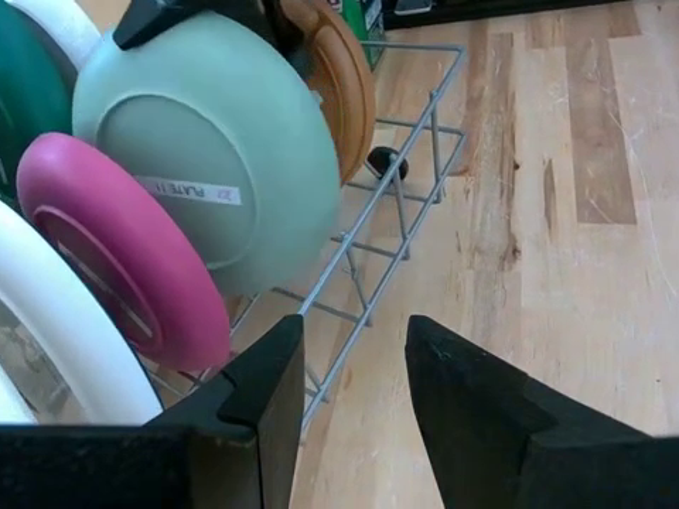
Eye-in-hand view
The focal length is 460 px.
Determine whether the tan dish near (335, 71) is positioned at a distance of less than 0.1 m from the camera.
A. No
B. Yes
A
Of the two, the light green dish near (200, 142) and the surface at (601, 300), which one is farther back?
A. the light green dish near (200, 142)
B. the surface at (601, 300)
B
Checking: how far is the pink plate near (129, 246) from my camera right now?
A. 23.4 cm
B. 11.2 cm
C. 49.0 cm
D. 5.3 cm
A
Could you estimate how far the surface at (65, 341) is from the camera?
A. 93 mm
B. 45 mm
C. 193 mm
C
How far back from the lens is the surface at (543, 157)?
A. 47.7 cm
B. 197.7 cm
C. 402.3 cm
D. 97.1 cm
A
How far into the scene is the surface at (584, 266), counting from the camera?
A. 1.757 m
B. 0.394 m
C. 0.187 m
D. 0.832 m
B
